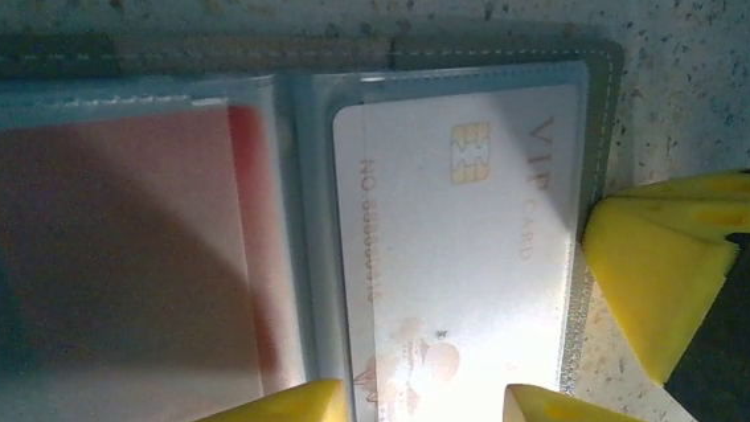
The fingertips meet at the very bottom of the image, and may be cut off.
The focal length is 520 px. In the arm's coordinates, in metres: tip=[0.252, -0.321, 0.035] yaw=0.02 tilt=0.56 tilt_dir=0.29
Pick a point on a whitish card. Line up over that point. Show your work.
Whitish card: pixel (443, 289)
Where the gripper would land: (391, 374)
Gap right in the image ~ 0.012 m
Gap up in the image ~ 0.017 m
Image right, in the arm's axes = (cos(yaw), sin(yaw)) = (cos(0.02), sin(0.02)) = (1.000, 0.020)
Image up, in the arm's axes = (-sin(yaw), cos(yaw)) = (-0.020, 1.000)
Move = gap right * image right + gap up * image up = 0.012 * (1.000, 0.020) + 0.017 * (-0.020, 1.000) = (0.012, 0.017) m
New position = tip + move = (0.252, -0.321) + (0.012, 0.017) = (0.264, -0.304) m
Length of the move = sqrt(0.012**2 + 0.017**2) = 0.021 m
Already lined up (within 0.02 m)? 0.021 >= 0.02, so no
